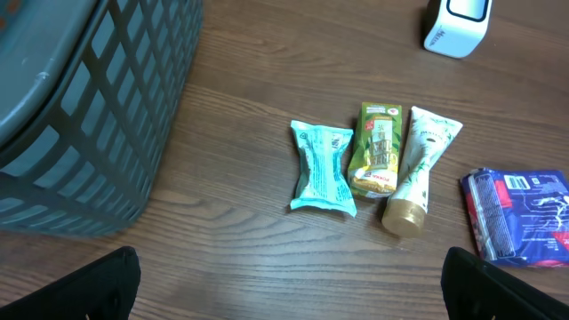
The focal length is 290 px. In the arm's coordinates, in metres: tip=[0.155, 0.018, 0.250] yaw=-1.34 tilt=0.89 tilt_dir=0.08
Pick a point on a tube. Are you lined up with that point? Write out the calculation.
Tube: at (433, 130)
Going straight down, the gripper lands at: (244, 281)
Offset right in the picture ≈ 0.253 m
Offset up in the picture ≈ 0.199 m
Picture right, in the arm's axes = (cos(yaw), sin(yaw)) = (cos(-1.34), sin(-1.34)) = (0.229, -0.973)
Picture up, in the arm's axes = (-sin(yaw), cos(yaw)) = (0.973, 0.229)
Move = offset right × picture right + offset up × picture up = 0.253 × (0.229, -0.973) + 0.199 × (0.973, 0.229) = (0.252, -0.201) m
New position = tip + move = (0.155, 0.018) + (0.252, -0.201) = (0.407, -0.183) m
Length of the move = √(0.252² + (-0.201)²) = 0.322 m
Lined up (within 0.02 m)? 0.322 ≥ 0.02, so no
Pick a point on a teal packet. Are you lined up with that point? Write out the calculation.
Teal packet: at (323, 141)
Going straight down, the gripper lands at: (244, 281)
Offset right in the picture ≈ 0.092 m
Offset up in the picture ≈ 0.173 m
Picture right, in the arm's axes = (cos(yaw), sin(yaw)) = (cos(-1.34), sin(-1.34)) = (0.229, -0.973)
Picture up, in the arm's axes = (-sin(yaw), cos(yaw)) = (0.973, 0.229)
Move = offset right × picture right + offset up × picture up = 0.092 × (0.229, -0.973) + 0.173 × (0.973, 0.229) = (0.189, -0.050) m
New position = tip + move = (0.155, 0.018) + (0.189, -0.050) = (0.344, -0.032) m
Length of the move = √(0.189² + (-0.050)²) = 0.196 m
Lined up (within 0.02 m)? 0.196 ≥ 0.02, so no
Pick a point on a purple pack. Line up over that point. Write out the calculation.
Purple pack: at (516, 199)
Going straight down, the gripper lands at: (244, 281)
Offset right in the picture ≈ 0.337 m
Offset up in the picture ≈ 0.096 m
Picture right, in the arm's axes = (cos(yaw), sin(yaw)) = (cos(-1.34), sin(-1.34)) = (0.229, -0.973)
Picture up, in the arm's axes = (-sin(yaw), cos(yaw)) = (0.973, 0.229)
Move = offset right × picture right + offset up × picture up = 0.337 × (0.229, -0.973) + 0.096 × (0.973, 0.229) = (0.171, -0.306) m
New position = tip + move = (0.155, 0.018) + (0.171, -0.306) = (0.326, -0.288) m
Length of the move = √(0.171² + (-0.306)²) = 0.351 m
Lined up already (within 0.02 m)? 0.351 ≥ 0.02, so no
